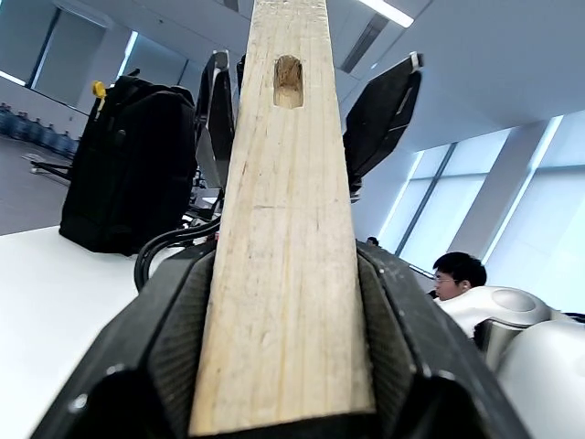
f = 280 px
farther object (the point at (203, 377) | the point at (17, 302)) = point at (17, 302)
nearer to lens (the point at (245, 392) / the point at (277, 17)) = point at (245, 392)
the point at (363, 295) / the long pale wooden leg at (284, 238) distance (inches) = 1
sensor-to-long pale wooden leg at (284, 238) distance (inches) = 3
the point at (363, 295) observed depth (inches) = 3
estimated 3D distance, the point at (17, 302) to the point at (277, 17) (inches) = 22
estimated depth of the point at (327, 354) (inches) = 3
